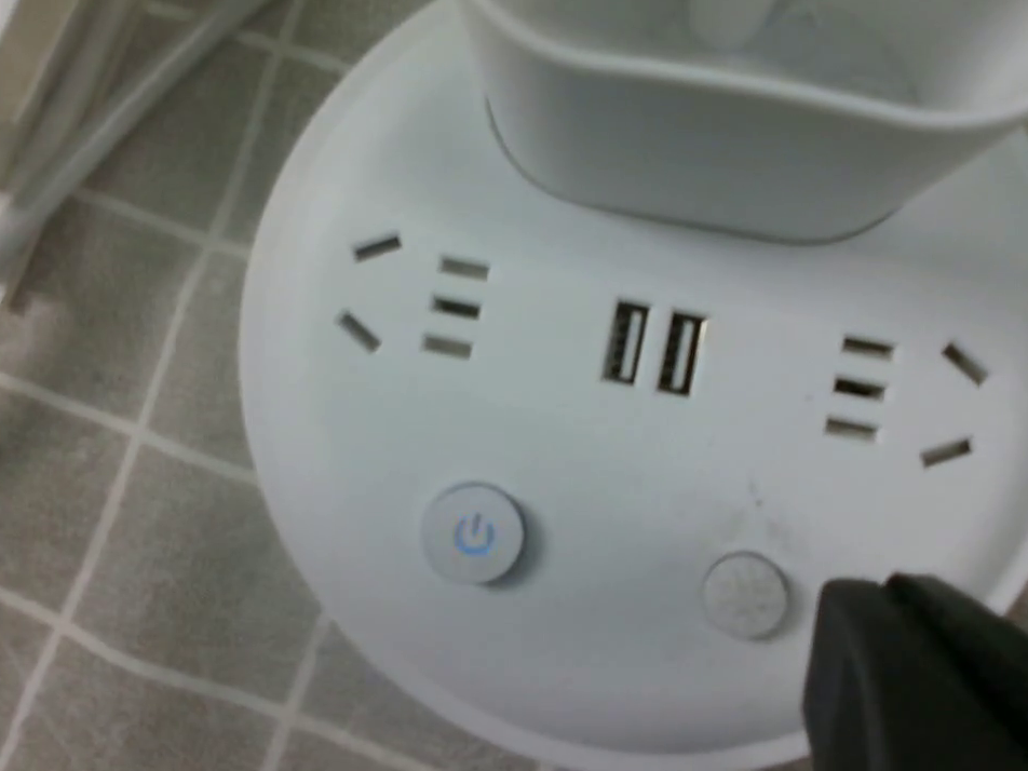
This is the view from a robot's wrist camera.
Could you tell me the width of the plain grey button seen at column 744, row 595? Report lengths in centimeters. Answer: 1.3 centimeters
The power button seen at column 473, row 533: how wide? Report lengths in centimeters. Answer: 1.6 centimeters
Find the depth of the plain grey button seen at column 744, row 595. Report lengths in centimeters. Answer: 14.6 centimeters
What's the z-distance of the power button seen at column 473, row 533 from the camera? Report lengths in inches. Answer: 5.8 inches
